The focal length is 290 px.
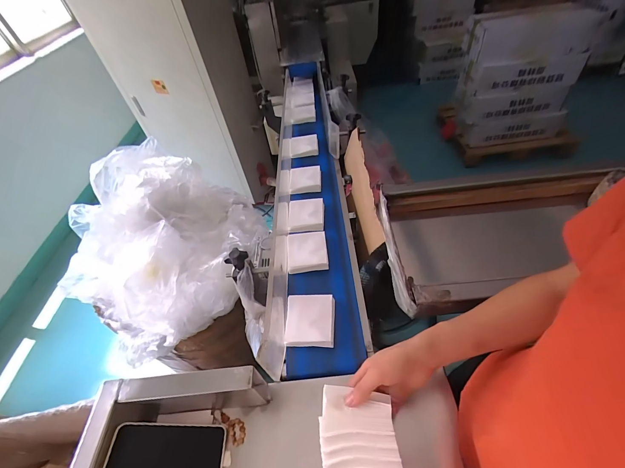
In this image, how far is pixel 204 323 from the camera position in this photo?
805 millimetres

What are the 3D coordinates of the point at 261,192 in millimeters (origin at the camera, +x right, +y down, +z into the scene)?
(-390, -316, 2204)

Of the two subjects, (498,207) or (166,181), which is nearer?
(498,207)

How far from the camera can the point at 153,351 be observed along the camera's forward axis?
80.1 cm

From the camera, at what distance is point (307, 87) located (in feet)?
4.50

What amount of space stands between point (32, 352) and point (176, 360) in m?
1.21

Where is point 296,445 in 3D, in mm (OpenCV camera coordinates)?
(-24, 325, 445)

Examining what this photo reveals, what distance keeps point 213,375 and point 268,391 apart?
119 millimetres

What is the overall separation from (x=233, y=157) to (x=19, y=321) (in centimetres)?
148.7

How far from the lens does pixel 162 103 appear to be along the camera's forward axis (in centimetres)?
166.0

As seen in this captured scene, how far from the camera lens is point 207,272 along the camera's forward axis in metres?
0.78

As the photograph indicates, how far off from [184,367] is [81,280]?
472mm

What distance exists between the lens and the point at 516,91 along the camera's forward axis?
207.9 centimetres

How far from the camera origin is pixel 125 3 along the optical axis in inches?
48.56

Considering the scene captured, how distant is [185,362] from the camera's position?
1046 mm

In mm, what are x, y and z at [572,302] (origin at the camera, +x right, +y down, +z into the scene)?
(227, 60, 253)

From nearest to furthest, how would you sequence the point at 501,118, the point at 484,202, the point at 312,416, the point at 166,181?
the point at 312,416 < the point at 484,202 < the point at 166,181 < the point at 501,118

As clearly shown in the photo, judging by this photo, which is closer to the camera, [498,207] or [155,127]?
[498,207]

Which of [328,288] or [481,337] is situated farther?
[328,288]

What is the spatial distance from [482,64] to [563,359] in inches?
96.56

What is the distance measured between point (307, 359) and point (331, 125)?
690 millimetres

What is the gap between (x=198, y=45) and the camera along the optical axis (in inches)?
51.30

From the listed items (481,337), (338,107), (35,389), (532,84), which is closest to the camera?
(481,337)
